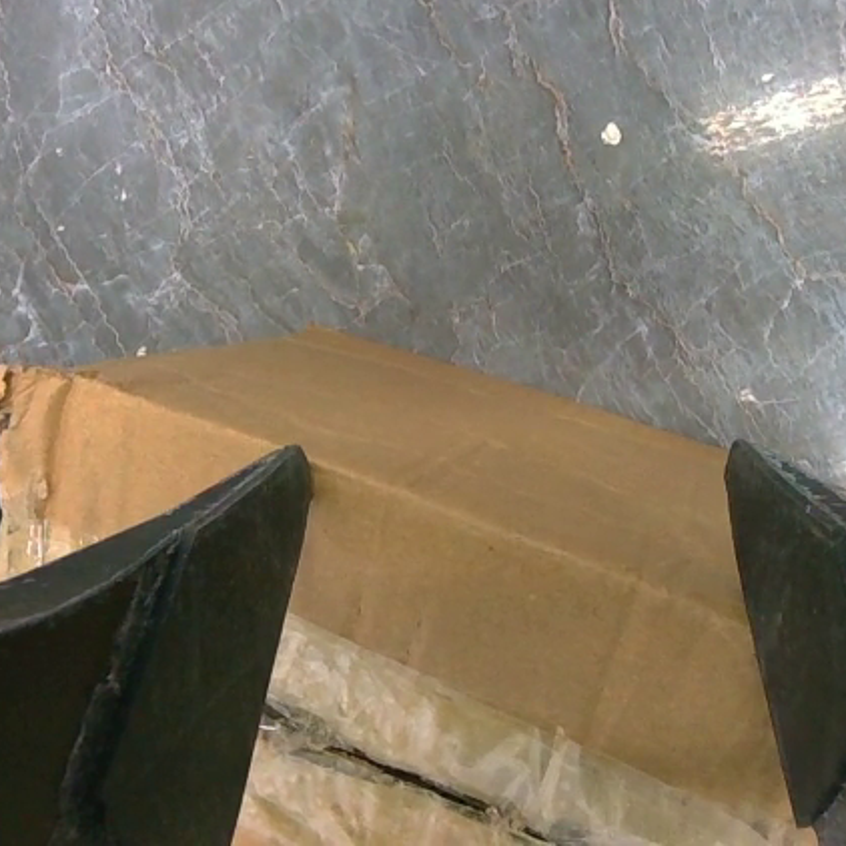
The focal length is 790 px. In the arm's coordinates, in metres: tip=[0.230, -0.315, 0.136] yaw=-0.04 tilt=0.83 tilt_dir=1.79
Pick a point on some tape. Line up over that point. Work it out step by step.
Tape: at (419, 720)
Where the gripper would land: (621, 391)
Offset right in the picture ≈ -0.017 m
Offset up in the picture ≈ -0.049 m
Picture right, in the arm's axes = (cos(yaw), sin(yaw)) = (cos(-0.04), sin(-0.04)) = (0.999, -0.040)
Picture up, in the arm's axes = (-sin(yaw), cos(yaw)) = (0.040, 0.999)
Move = offset right × picture right + offset up × picture up = -0.017 × (0.999, -0.040) + (-0.049) × (0.040, 0.999) = (-0.019, -0.048) m
New position = tip + move = (0.230, -0.315) + (-0.019, -0.048) = (0.211, -0.363) m
Length of the move = √((-0.019)² + (-0.048)²) = 0.052 m
Already lined up (within 0.02 m)? 0.052 ≥ 0.02, so no
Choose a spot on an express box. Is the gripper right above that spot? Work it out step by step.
Express box: at (478, 544)
Where the gripper would land: (621, 391)
Offset right in the picture ≈ -0.005 m
Offset up in the picture ≈ -0.013 m
Picture right, in the arm's axes = (cos(yaw), sin(yaw)) = (cos(-0.04), sin(-0.04)) = (0.999, -0.040)
Picture up, in the arm's axes = (-sin(yaw), cos(yaw)) = (0.040, 0.999)
Move = offset right × picture right + offset up × picture up = -0.005 × (0.999, -0.040) + (-0.013) × (0.040, 0.999) = (-0.006, -0.013) m
New position = tip + move = (0.230, -0.315) + (-0.006, -0.013) = (0.224, -0.328) m
Length of the move = √((-0.006)² + (-0.013)²) = 0.014 m
Lined up (within 0.02 m)? 0.014 < 0.02, so yes
